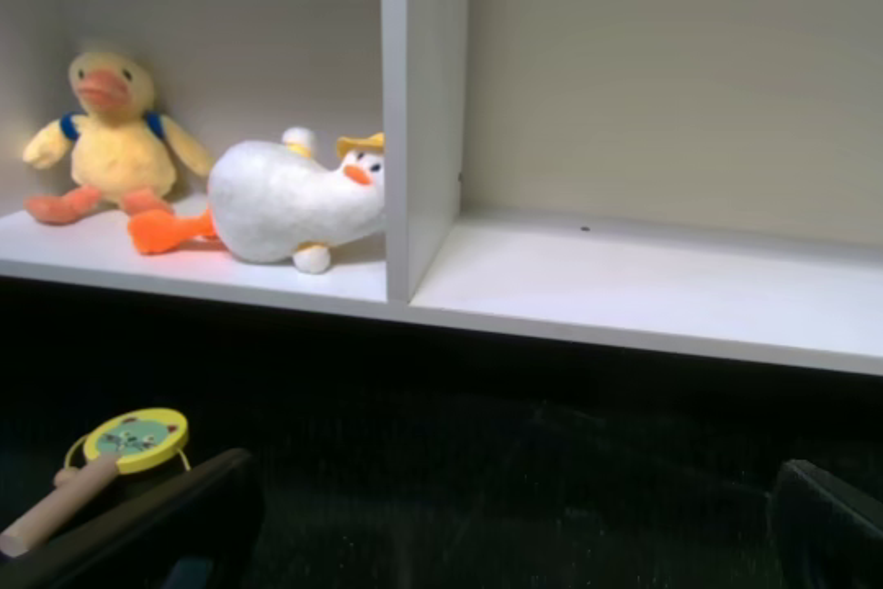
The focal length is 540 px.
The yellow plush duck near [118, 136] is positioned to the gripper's left.
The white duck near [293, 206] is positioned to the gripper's left.
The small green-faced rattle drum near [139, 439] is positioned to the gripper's left.
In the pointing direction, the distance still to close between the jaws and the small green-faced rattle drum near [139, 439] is 12 centimeters.
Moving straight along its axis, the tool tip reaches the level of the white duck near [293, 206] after 21 centimeters.
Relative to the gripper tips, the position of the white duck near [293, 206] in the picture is higher.
